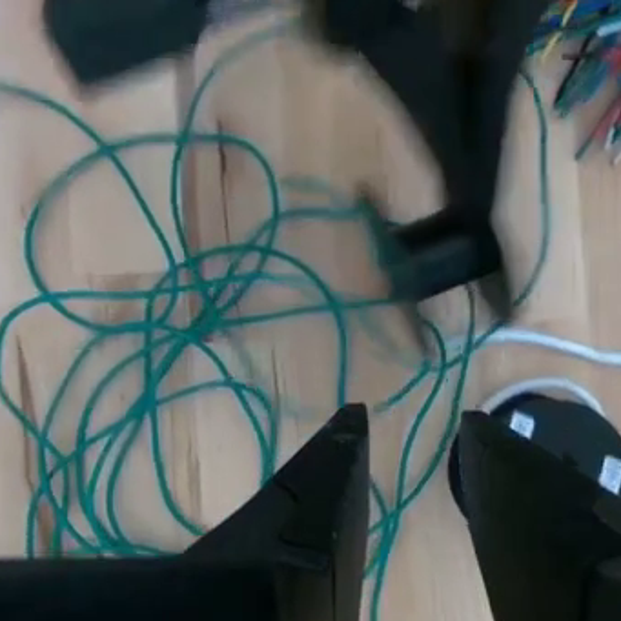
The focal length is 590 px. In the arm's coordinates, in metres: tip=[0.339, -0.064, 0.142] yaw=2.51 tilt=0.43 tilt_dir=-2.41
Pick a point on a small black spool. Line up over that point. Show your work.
Small black spool: pixel (567, 428)
Where the gripper would land: (355, 394)
Gap right in the picture ≈ 0.080 m
Gap up in the picture ≈ -0.012 m
Picture right, in the arm's axes = (cos(yaw), sin(yaw)) = (cos(2.51), sin(2.51)) = (-0.807, 0.590)
Picture up, in the arm's axes = (-sin(yaw), cos(yaw)) = (-0.590, -0.807)
Move = gap right × picture right + gap up × picture up = 0.080 × (-0.807, 0.590) + (-0.012) × (-0.590, -0.807) = (-0.057, 0.057) m
Goal = tip + move = (0.339, -0.064) + (-0.057, 0.057) = (0.282, -0.007) m
Distance to move = √((-0.057)² + 0.057²) = 0.081 m
Lined up to begin with (within 0.02 m)? 0.081 ≥ 0.02, so no
